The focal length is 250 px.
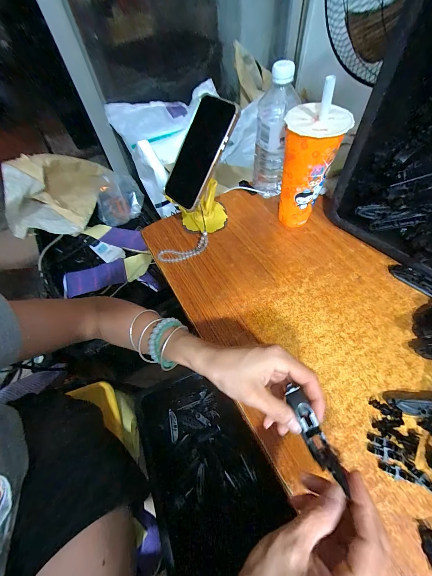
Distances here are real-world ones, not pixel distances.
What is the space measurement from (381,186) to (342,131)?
14.9cm

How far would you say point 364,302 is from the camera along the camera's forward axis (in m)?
0.39

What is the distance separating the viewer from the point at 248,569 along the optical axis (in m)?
0.17

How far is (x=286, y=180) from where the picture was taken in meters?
0.41

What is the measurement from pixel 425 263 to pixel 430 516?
1.043 feet

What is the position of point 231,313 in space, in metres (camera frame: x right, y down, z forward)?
(0.025, 0.040, 0.397)

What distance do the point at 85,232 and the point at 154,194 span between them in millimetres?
321

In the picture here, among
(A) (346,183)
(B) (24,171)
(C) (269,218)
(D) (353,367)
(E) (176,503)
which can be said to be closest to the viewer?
(D) (353,367)

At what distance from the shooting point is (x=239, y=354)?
0.25 meters

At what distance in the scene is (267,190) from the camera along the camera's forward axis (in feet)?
1.75

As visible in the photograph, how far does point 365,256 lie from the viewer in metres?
0.44

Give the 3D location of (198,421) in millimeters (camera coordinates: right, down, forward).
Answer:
(-49, 364, 688)

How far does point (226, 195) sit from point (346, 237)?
255 millimetres

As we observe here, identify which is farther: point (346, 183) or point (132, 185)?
point (132, 185)

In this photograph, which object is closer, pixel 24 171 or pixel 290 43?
pixel 24 171

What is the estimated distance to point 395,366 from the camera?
0.34 metres

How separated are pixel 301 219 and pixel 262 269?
0.13 metres

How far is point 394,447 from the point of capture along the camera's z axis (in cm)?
28.8

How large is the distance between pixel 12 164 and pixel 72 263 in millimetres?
388

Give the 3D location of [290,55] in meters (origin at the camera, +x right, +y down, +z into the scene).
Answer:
(0.352, -1.094, 1.185)

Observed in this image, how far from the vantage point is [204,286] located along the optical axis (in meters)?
0.42

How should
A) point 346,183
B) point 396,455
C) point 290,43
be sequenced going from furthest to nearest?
point 290,43, point 346,183, point 396,455
